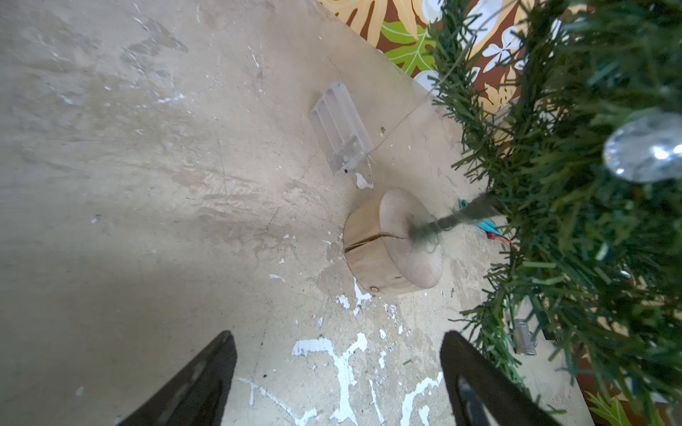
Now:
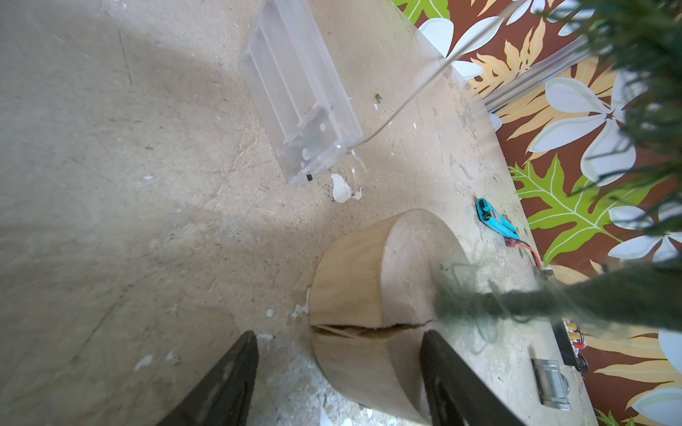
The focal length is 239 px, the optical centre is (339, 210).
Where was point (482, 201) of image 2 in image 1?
[463, 202]
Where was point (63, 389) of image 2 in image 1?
[265, 236]
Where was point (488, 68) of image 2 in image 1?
hidden
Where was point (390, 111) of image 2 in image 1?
[390, 137]
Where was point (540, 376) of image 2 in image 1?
[515, 333]
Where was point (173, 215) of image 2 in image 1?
[289, 183]
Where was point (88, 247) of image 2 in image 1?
[265, 190]
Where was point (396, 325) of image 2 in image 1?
[388, 235]
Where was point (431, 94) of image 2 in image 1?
[423, 125]
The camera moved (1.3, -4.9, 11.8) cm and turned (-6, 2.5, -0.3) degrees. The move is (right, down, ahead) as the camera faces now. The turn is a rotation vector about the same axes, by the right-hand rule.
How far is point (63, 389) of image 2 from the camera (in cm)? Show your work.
Match in image 1: (265, 236)
Lens distortion: small, but non-square pixels can throw off triangulation
Estimated depth ≈ 6.9 cm
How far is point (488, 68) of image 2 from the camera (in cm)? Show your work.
Match in image 1: hidden, so can't triangulate
Estimated depth ≈ 55.5 cm
